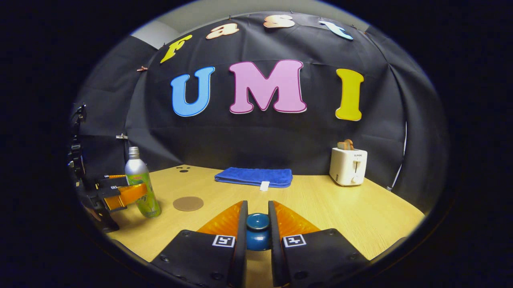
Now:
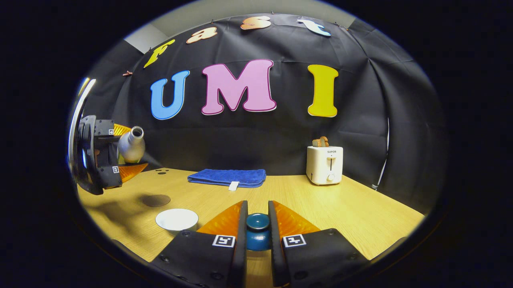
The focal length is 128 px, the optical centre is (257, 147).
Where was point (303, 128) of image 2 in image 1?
[329, 130]
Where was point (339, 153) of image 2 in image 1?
[364, 157]
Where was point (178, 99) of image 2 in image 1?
[203, 96]
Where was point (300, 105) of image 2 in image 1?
[328, 108]
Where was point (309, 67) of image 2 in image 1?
[337, 71]
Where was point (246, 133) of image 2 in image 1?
[275, 133]
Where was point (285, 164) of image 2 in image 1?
[311, 164]
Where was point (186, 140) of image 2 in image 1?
[212, 138]
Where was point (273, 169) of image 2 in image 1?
[298, 168]
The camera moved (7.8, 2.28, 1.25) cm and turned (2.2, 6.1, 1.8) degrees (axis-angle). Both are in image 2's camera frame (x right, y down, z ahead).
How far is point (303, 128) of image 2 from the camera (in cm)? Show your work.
In image 1: (329, 130)
Lens distortion: too large to triangulate
Depth by eye: about 60.9 cm
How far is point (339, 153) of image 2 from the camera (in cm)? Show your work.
In image 1: (364, 157)
Lens distortion: too large to triangulate
Depth by eye: about 41.1 cm
